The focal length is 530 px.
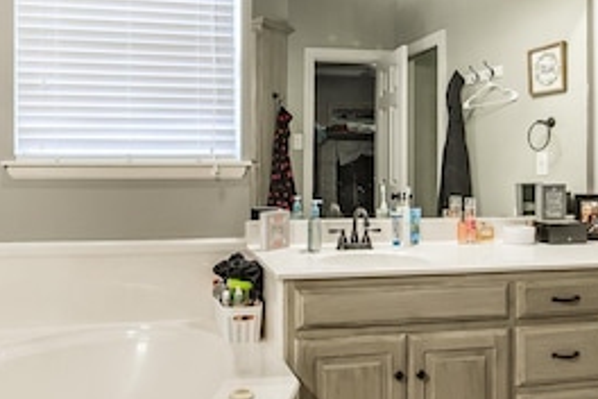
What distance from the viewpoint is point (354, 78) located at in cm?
232

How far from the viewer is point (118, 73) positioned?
2102 millimetres

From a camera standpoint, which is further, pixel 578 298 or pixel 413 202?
pixel 413 202

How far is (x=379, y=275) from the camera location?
182 cm

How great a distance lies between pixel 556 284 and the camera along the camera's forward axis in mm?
2014

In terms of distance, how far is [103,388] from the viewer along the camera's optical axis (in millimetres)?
1833

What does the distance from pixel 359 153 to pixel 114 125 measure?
1038 mm

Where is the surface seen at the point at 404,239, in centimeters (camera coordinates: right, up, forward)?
(44, -17, 237)

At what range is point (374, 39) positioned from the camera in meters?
2.36

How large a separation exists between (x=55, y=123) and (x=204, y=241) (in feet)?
2.50

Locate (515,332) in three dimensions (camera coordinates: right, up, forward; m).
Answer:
(0.75, -0.46, 1.98)

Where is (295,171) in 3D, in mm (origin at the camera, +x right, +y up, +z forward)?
(-30, 124, 2272)

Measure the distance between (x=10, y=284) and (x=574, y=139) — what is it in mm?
2542

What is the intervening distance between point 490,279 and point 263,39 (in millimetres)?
1285

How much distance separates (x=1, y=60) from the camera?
1.95m

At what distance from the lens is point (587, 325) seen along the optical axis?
2.05 meters

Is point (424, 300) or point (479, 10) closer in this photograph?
point (424, 300)

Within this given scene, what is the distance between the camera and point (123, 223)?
2.10 metres

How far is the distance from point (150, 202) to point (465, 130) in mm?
1450

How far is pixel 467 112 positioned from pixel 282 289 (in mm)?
1308

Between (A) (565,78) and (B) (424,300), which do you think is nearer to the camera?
(B) (424,300)
